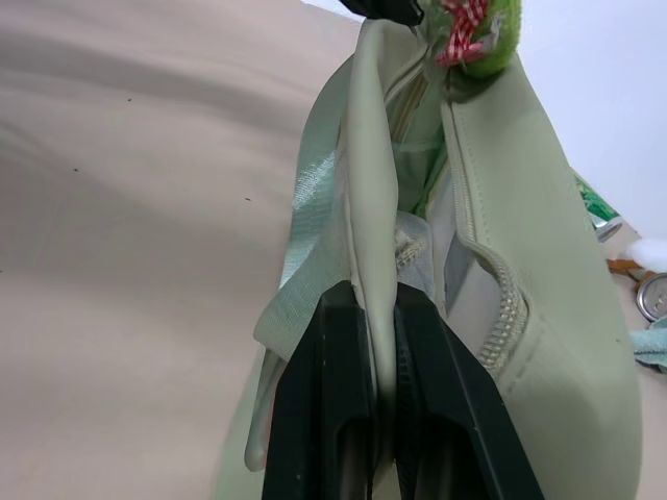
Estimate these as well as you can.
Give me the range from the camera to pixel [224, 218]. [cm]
27.2
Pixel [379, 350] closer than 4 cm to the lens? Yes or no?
No.
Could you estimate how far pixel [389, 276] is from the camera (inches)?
3.3
